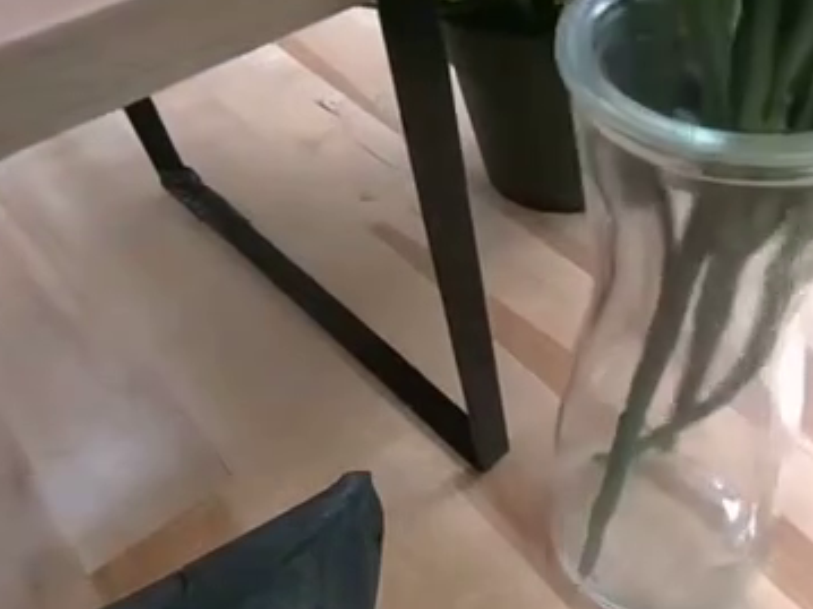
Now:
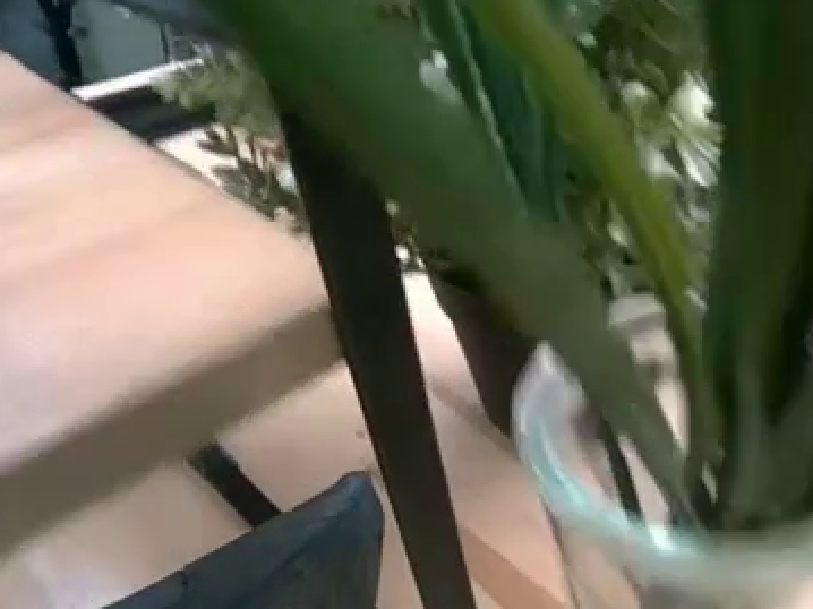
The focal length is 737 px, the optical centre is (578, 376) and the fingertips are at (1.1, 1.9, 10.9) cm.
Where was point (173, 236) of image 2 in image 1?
out of view
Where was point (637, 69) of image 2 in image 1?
out of view
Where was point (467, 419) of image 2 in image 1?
[477, 189]
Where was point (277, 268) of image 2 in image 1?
out of view
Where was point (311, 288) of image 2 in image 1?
out of view
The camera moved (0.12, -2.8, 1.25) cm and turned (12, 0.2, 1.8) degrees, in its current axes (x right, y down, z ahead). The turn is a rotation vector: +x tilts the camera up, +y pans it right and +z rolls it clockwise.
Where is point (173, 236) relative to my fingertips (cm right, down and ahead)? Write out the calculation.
Match in image 1: out of view, so can't triangulate
Estimated depth: about 11.3 cm
Right of the camera = (x - centre x) * depth / focal length = (173 - 578) * 11.3 / 737 = -6.2 cm
Down from the camera = (y - centre y) * depth / focal length = (236 - 376) * 11.3 / 737 = -2.1 cm
From the fingertips = (right, down, depth) - fingertips = (-6.2, -2.1, 11.3) - (1.1, 1.9, 10.9) = (-7.3, -4.0, 0.4) cm
Between the fingers? no
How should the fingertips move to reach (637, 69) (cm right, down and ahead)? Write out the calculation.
Match in image 1: out of view, so can't triangulate
Estimated depth: about 15.6 cm
Right of the camera = (x - centre x) * depth / focal length = (637 - 578) * 15.6 / 737 = 1.2 cm
Down from the camera = (y - centre y) * depth / focal length = (69 - 376) * 15.6 / 737 = -6.5 cm
From the fingertips = (right, down, depth) - fingertips = (1.2, -6.5, 15.6) - (1.1, 1.9, 10.9) = (0.1, -8.4, 4.7) cm
Between the fingers? no
